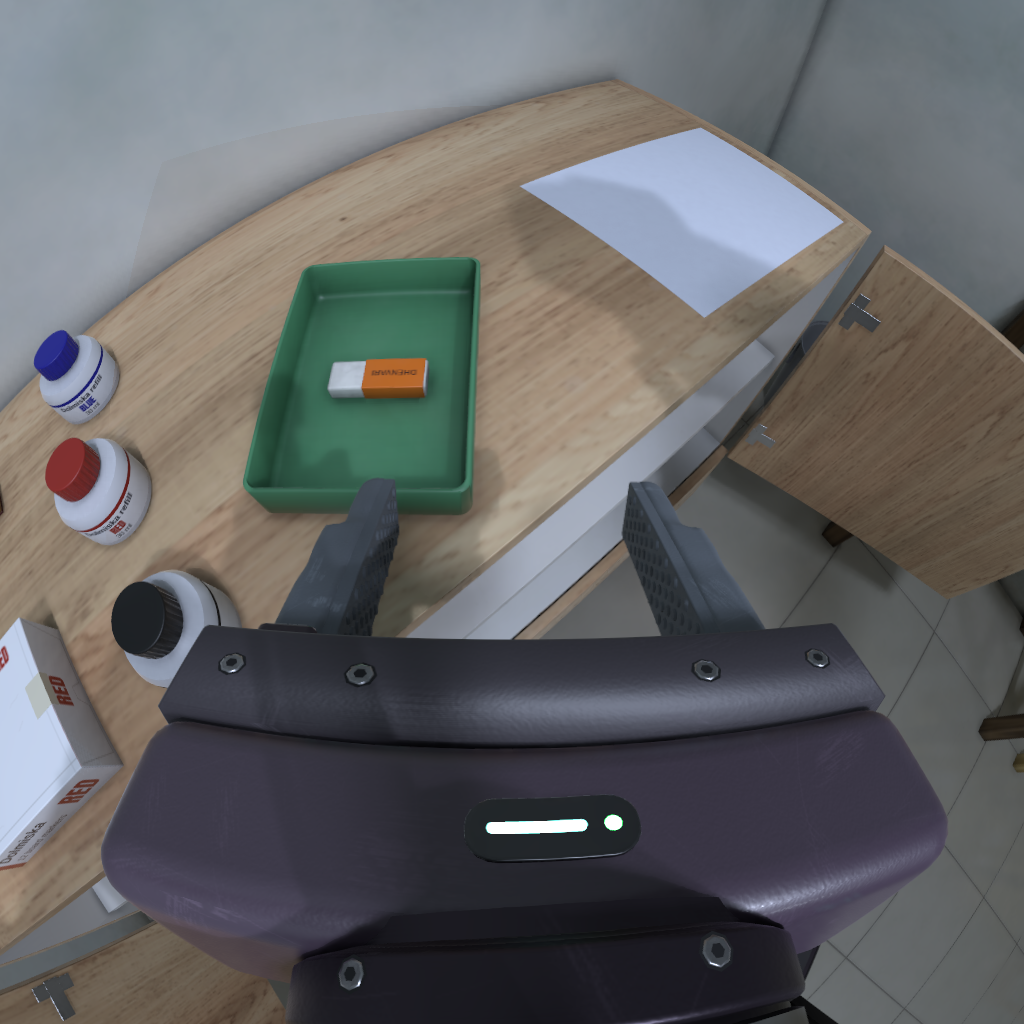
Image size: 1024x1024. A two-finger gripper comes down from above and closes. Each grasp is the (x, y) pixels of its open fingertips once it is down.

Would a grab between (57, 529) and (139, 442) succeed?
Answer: Yes

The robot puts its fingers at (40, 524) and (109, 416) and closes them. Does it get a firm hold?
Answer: No

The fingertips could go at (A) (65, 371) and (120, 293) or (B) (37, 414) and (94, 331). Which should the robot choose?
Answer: B

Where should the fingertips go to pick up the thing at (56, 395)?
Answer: [[40, 418], [108, 331]]

